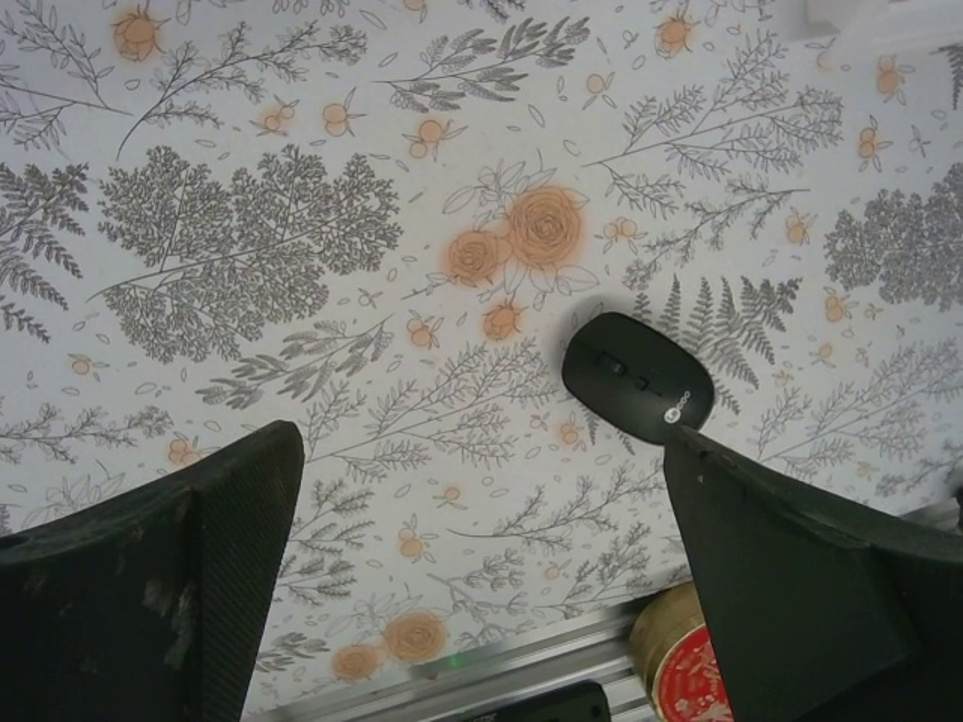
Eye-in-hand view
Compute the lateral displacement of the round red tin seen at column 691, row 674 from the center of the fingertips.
0.137 metres to the right

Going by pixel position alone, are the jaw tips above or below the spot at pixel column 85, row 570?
above

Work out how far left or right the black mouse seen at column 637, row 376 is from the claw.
0.086 metres to the right

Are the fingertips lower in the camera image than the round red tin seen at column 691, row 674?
no

